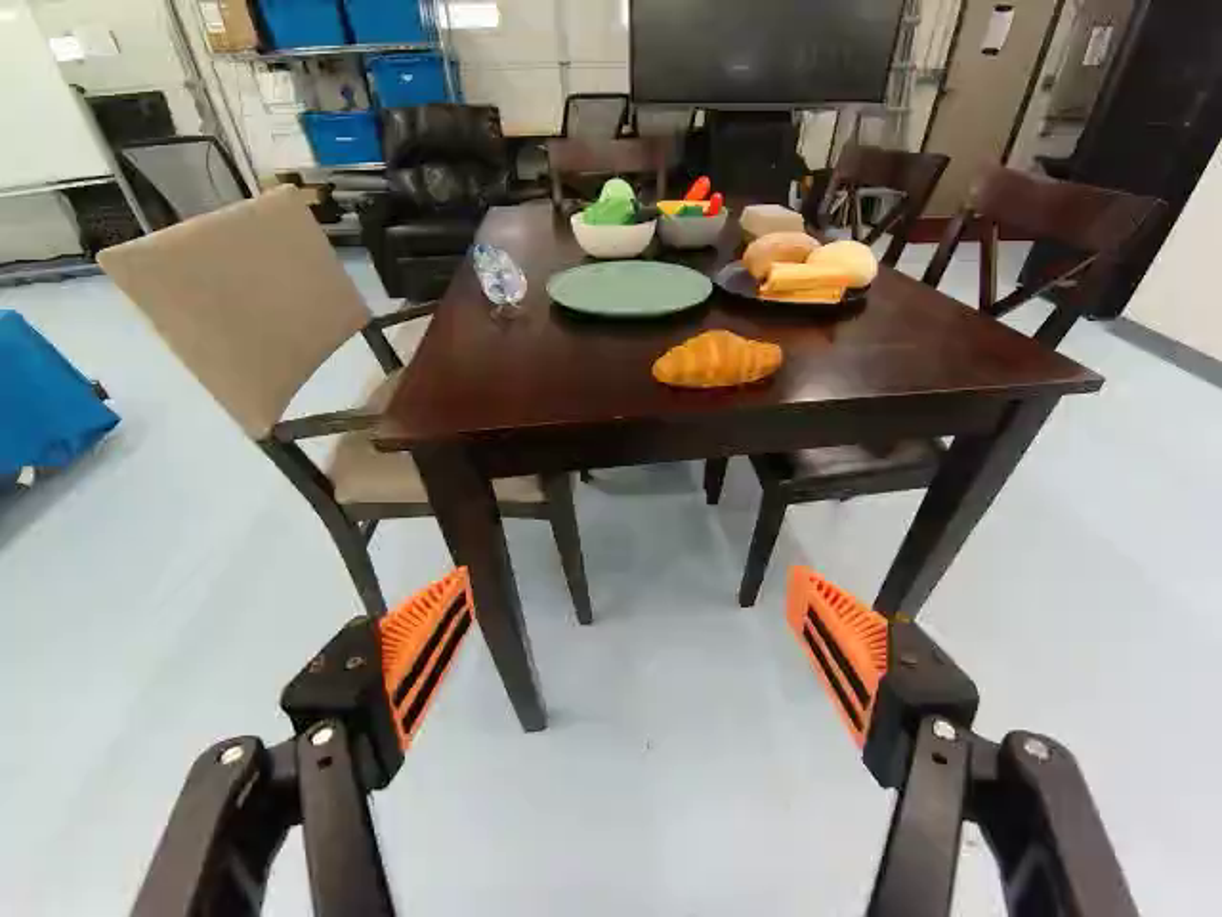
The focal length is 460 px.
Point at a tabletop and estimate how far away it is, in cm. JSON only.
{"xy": [573, 362], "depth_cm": 53.2}
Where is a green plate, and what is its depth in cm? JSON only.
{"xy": [632, 289], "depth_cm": 72.2}
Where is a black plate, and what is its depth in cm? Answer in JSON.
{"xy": [732, 285], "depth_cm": 74.1}
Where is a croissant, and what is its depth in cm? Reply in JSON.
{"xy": [716, 358], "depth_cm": 47.0}
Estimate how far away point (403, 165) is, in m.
2.83
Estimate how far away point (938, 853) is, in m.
0.08
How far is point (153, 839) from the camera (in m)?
0.74
